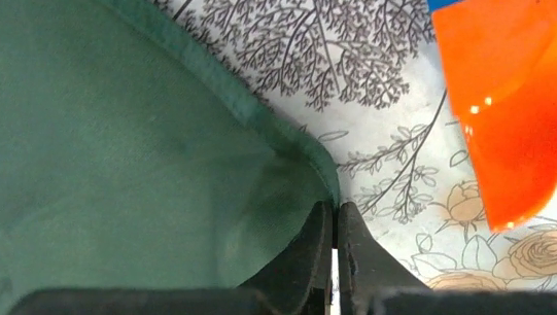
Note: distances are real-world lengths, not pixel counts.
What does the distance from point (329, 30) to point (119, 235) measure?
120 millimetres

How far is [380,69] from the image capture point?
0.12m

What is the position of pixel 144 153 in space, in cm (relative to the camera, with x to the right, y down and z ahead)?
(-4.3, -0.1, 15.3)

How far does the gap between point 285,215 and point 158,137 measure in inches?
1.94

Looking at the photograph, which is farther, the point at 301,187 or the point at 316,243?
the point at 301,187

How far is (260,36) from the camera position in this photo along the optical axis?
0.12 metres

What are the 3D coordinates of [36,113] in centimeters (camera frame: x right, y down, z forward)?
(-7.5, -1.4, 15.1)

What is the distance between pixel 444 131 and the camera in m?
0.13

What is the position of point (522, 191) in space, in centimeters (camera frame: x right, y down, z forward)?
(4.7, 0.7, 8.1)

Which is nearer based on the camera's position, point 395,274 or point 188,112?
point 395,274

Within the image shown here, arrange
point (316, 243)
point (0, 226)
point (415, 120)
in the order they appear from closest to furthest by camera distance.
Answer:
point (316, 243) < point (415, 120) < point (0, 226)

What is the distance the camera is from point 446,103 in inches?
4.71

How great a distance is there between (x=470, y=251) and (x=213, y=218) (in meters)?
0.10

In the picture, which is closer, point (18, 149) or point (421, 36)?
point (421, 36)

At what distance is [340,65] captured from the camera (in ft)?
0.39

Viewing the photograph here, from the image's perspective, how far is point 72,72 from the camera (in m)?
0.14

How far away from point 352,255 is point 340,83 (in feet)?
0.16

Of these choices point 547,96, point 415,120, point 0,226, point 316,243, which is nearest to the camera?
point 547,96

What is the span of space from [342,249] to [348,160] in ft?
0.15

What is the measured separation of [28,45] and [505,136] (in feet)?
0.42

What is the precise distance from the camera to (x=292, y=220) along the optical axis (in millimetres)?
157

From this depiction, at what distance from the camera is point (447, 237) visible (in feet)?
0.50

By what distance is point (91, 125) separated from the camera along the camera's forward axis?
0.489 feet
